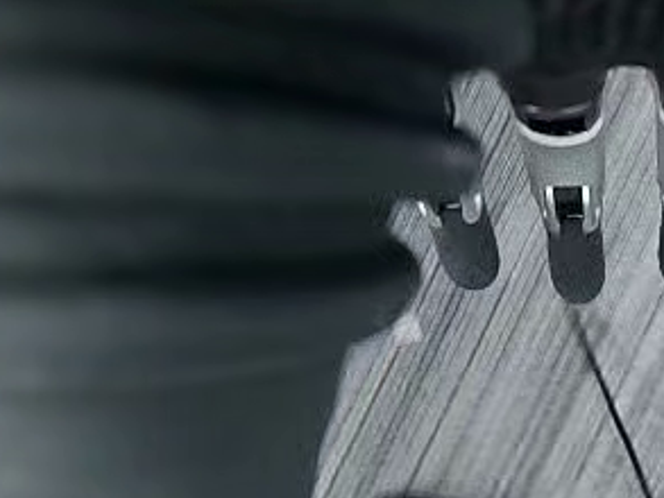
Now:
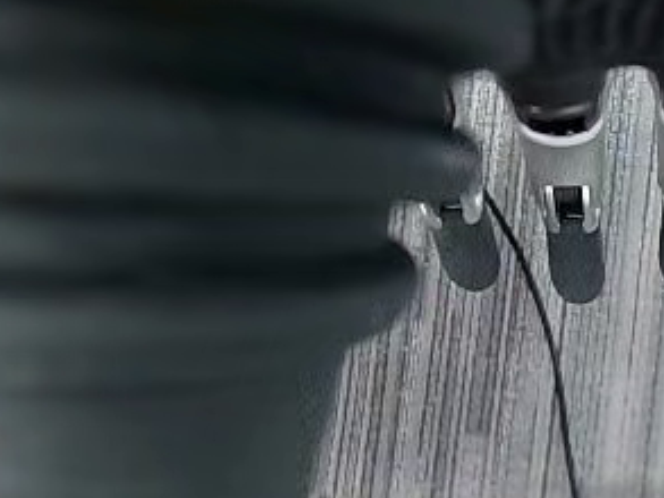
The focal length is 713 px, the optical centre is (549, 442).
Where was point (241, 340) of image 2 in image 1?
on the gripper
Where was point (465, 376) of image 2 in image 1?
hidden
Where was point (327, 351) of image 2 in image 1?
on the gripper
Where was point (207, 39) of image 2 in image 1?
on the gripper
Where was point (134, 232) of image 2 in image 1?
on the gripper
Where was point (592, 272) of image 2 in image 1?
on the gripper
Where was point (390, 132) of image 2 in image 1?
on the gripper
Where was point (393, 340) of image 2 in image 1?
hidden
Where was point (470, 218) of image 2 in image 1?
on the gripper
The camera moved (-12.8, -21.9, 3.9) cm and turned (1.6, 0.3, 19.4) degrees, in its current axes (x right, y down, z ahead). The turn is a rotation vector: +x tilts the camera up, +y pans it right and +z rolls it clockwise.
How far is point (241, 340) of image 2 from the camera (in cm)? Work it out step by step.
Match in image 1: it moves with the camera, so can't triangulate
Estimated depth ≈ 5.5 cm
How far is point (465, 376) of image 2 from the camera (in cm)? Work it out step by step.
Match in image 1: hidden, so can't triangulate
Estimated depth ≈ 61.1 cm
